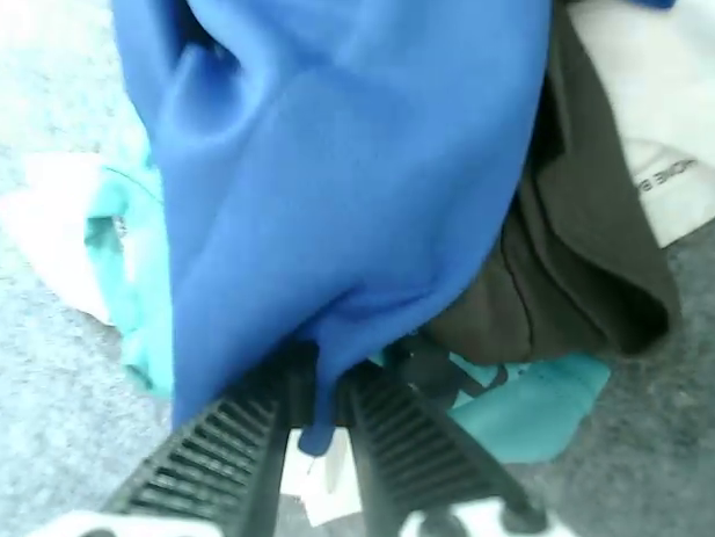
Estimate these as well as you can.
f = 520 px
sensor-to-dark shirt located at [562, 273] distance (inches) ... 6.3
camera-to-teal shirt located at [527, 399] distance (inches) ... 6.7
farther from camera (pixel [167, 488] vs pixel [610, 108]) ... pixel [610, 108]
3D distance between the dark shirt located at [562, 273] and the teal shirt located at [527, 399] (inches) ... 1.7
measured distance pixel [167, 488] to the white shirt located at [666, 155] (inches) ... 7.0
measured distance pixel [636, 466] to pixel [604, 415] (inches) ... 0.8
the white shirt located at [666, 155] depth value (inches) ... 6.9
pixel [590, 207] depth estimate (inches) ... 6.3
